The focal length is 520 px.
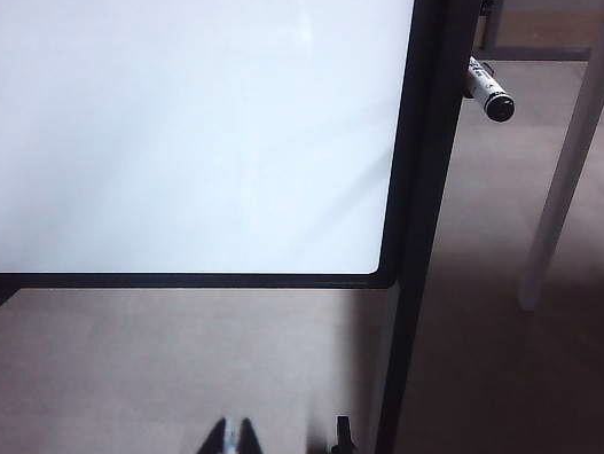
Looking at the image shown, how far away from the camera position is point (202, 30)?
0.332 metres

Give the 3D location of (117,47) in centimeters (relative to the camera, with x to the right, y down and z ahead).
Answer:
(-12.0, -11.7, 33.6)

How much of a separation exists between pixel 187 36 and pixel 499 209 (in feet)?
5.480

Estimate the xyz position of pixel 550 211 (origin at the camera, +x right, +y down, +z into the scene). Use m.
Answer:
(0.598, -0.037, 1.282)

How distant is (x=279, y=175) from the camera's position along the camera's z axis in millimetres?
397

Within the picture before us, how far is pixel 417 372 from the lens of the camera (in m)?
1.237

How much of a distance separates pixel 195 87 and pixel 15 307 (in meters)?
1.333

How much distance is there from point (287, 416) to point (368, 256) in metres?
0.803

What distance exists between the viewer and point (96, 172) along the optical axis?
1.275ft

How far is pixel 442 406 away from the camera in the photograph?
115.6 centimetres

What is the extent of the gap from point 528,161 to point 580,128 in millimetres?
1020

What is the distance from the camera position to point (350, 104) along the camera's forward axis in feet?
1.201

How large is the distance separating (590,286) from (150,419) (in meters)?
1.214

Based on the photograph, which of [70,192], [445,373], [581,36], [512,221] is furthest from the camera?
[581,36]

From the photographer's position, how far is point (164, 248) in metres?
0.431

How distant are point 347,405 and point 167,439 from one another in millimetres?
395

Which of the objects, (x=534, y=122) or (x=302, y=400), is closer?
(x=302, y=400)

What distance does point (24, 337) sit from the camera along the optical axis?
1.339 m

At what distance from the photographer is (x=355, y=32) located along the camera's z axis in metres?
0.338

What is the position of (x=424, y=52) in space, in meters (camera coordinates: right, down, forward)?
(0.079, -0.113, 0.341)

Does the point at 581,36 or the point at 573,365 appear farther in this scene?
the point at 581,36

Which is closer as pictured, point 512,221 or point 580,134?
point 580,134

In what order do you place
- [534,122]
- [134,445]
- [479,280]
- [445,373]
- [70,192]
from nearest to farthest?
[70,192] < [134,445] < [445,373] < [479,280] < [534,122]
